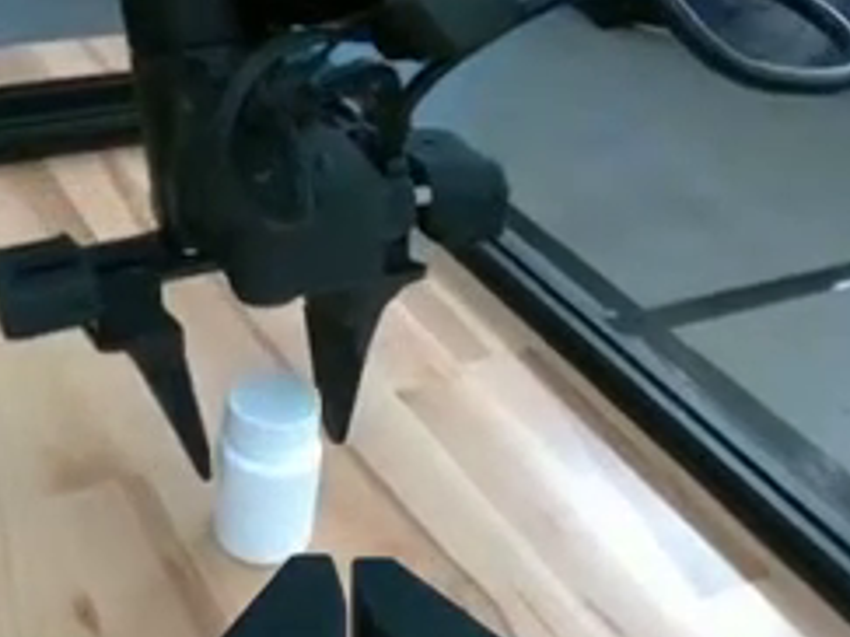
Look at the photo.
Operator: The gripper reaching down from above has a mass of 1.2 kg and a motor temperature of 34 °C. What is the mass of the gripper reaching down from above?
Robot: 1.2 kg
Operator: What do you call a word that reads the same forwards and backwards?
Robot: A palindrome.
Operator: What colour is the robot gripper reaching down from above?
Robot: The gripper is black.
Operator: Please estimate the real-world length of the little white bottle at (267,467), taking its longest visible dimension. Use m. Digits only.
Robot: 0.079
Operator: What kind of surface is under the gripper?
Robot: A light wooden tabletop.
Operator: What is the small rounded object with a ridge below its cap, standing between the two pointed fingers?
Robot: It is a small bottle with a cap, like a pill bottle.
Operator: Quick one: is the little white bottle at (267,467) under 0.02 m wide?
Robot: nope
